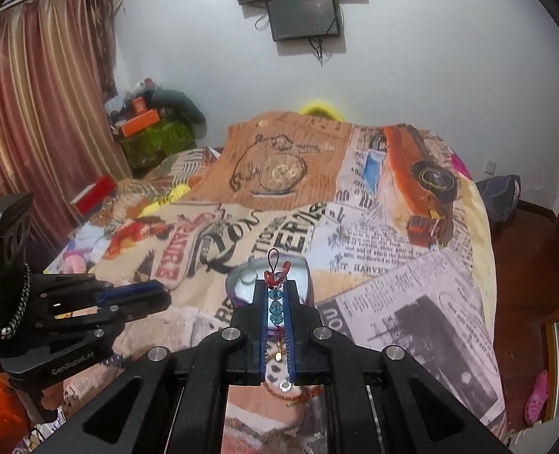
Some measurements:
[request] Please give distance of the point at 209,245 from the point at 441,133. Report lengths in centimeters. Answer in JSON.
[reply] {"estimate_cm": 144.8}
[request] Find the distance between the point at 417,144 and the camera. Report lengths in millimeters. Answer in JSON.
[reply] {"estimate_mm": 597}
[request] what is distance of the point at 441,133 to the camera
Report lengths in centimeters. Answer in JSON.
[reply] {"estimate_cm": 109.7}
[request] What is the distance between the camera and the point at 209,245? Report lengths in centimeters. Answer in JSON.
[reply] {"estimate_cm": 38.1}
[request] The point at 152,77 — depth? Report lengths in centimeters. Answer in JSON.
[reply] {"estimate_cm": 147.2}
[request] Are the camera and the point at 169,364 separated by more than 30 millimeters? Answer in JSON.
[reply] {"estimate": true}
